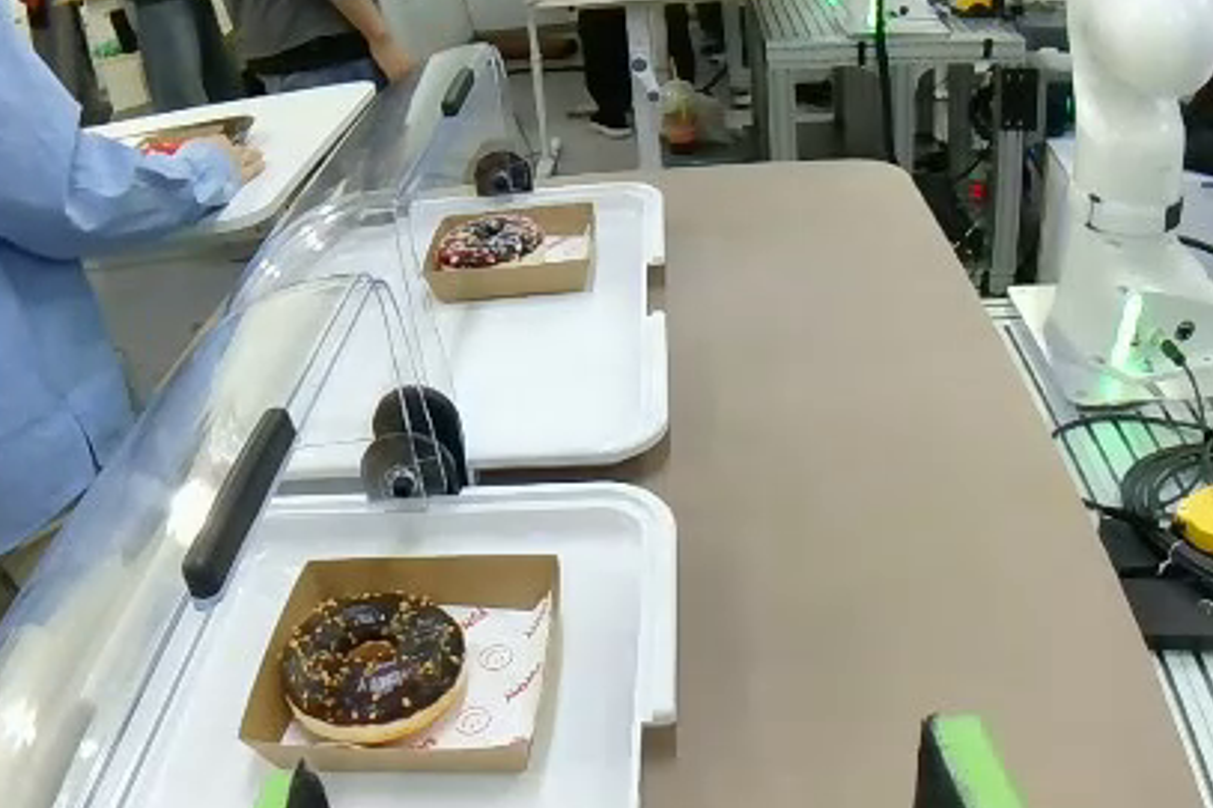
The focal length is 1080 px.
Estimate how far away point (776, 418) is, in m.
0.702
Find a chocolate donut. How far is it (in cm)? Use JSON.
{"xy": [371, 666], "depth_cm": 51.9}
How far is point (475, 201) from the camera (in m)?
1.022
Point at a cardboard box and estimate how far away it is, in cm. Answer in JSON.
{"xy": [499, 582], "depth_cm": 57.1}
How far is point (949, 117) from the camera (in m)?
2.798
